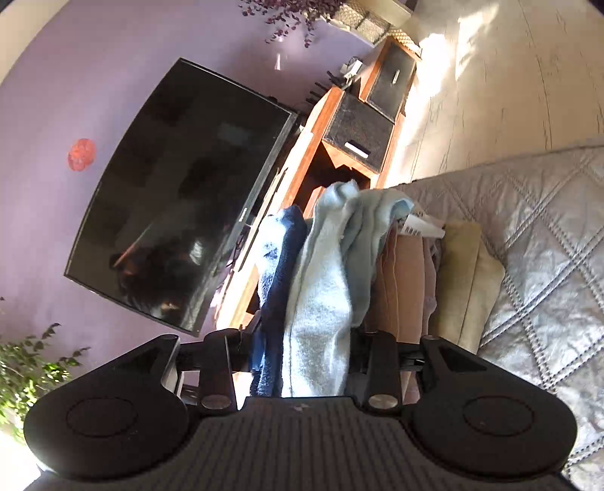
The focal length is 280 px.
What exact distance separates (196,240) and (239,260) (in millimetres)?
191

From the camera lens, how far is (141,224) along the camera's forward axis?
97.2cm

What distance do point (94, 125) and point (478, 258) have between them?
166.0cm

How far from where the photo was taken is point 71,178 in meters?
1.05

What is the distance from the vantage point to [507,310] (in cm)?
13.6

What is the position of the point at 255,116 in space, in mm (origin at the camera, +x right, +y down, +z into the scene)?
(-199, -598, 1119)

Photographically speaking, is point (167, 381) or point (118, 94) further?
point (118, 94)

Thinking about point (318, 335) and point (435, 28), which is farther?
point (435, 28)

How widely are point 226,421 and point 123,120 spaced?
158.9 cm

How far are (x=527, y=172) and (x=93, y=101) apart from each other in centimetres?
176.1

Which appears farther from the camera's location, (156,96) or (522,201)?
(156,96)

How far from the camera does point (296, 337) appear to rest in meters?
0.10

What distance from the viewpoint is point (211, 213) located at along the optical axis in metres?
1.08

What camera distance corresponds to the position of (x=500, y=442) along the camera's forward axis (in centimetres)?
3.5

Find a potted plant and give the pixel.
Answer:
(23,378)

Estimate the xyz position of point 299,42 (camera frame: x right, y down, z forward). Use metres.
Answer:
(-0.009, -1.330, 1.412)

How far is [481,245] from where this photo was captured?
14.9cm

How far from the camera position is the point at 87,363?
0.97 metres

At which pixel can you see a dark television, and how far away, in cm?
[181,196], 103.1 cm
